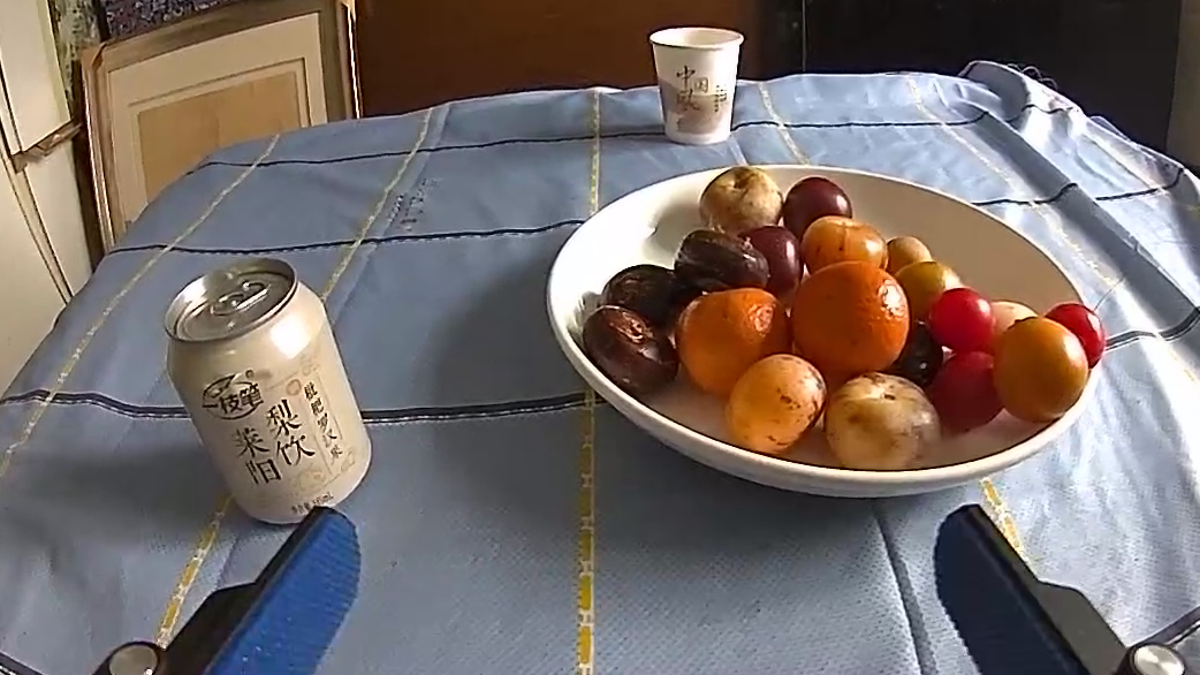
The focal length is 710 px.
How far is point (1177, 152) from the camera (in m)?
1.35
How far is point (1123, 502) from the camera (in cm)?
23.7
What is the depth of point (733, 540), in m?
0.24
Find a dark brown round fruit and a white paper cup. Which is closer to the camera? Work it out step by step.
Dark brown round fruit: at (627, 346), depth ≈ 27.1 cm
White paper cup: at (697, 60), depth ≈ 51.1 cm
Depths: 27.1 < 51.1
Answer: dark brown round fruit
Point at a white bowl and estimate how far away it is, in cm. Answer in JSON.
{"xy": [645, 227], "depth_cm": 38.6}
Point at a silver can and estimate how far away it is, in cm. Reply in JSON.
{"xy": [255, 362], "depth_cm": 20.9}
